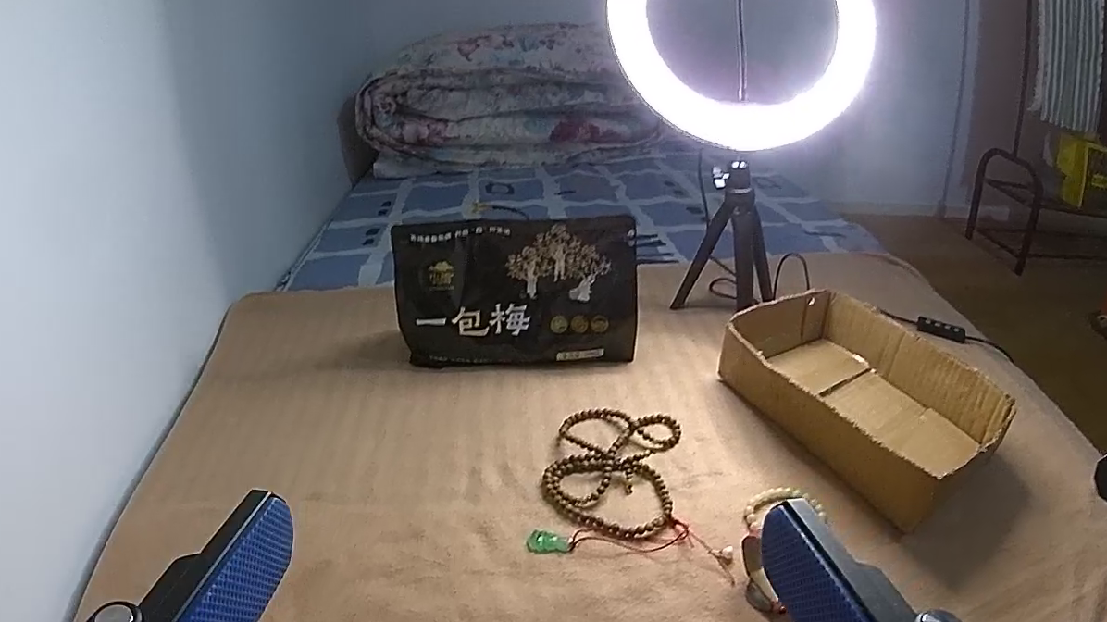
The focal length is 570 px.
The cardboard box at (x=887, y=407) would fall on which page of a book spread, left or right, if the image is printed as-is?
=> Right
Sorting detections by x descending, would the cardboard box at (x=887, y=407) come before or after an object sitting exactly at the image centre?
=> Before
